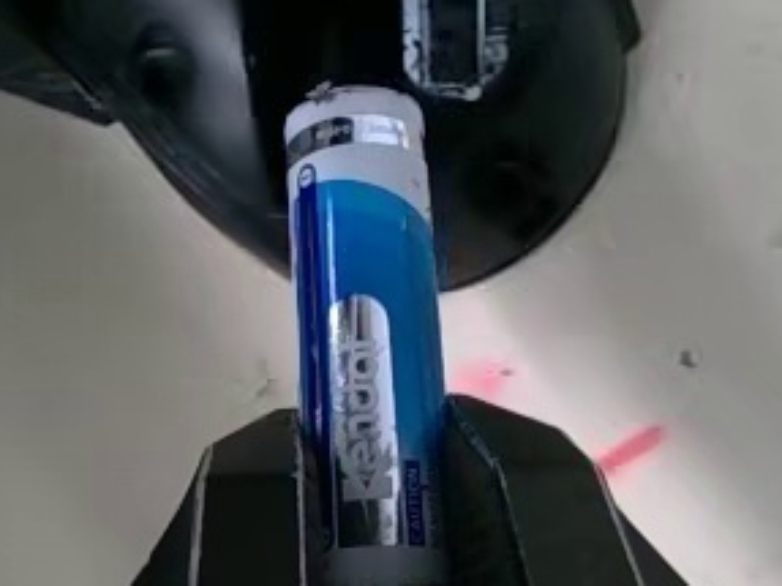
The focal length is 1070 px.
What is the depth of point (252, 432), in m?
0.092
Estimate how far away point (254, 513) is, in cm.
7.8
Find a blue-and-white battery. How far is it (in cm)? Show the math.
Pixel: (355, 140)
Edge pixels: (300, 347), (438, 339)
Apparent span = √((438 − 300)² + (347 − 339)²) = 138 px
True span ≈ 1.3 cm
Distance = focal length × true span ÷ apparent span = 1070 × 1.3 ÷ 138 = 10.1 cm
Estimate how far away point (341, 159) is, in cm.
10.2
